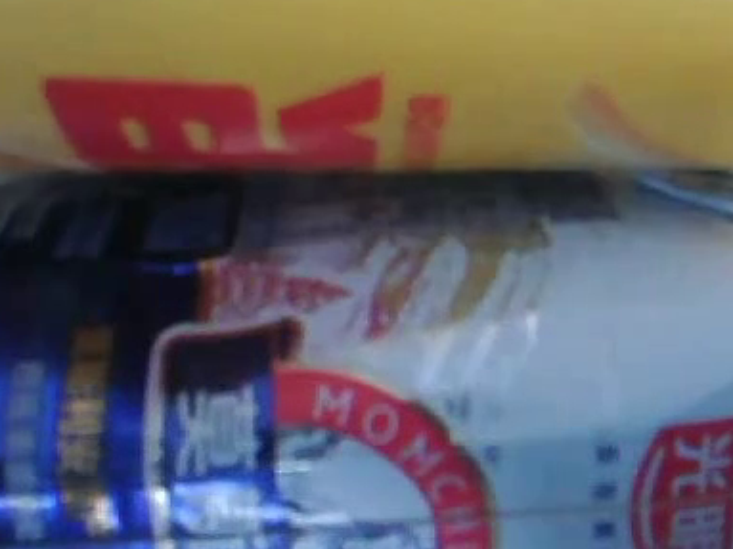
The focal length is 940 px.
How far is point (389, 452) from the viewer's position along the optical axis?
72 millimetres

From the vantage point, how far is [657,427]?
0.07 meters

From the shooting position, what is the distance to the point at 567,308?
0.07 m

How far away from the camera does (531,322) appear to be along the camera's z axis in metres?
0.07

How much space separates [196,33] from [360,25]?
0.44 inches

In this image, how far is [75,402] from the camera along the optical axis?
7.1cm

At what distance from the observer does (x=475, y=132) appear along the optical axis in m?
0.07

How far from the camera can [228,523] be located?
0.239ft

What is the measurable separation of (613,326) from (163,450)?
0.04m

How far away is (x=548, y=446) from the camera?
0.07 metres

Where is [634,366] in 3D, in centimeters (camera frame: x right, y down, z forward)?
(2.0, 0.7, 7.3)

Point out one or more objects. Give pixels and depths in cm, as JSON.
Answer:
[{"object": "blue-white carton", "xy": [335, 437], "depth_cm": 7.2}]

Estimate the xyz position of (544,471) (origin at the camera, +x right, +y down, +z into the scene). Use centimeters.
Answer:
(1.4, 1.5, 7.4)

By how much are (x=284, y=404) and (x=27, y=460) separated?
1.9 centimetres
